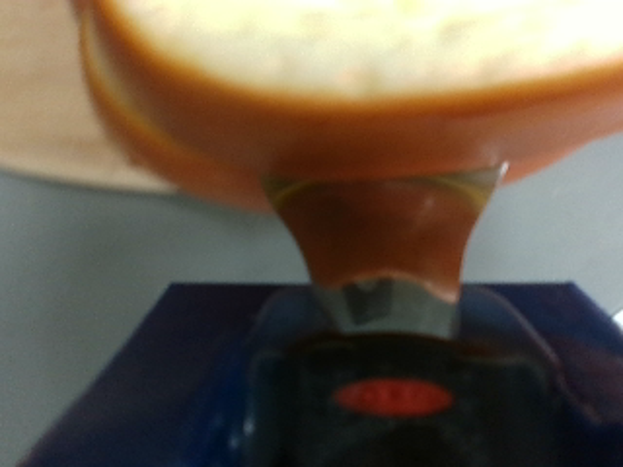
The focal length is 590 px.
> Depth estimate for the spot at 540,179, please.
0.120 m
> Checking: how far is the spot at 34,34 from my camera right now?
0.115 m
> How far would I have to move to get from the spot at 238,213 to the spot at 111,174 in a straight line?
0.024 m
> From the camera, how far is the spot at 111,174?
0.111 m
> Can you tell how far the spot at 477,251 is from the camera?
0.118 m
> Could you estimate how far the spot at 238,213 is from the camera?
0.117 m
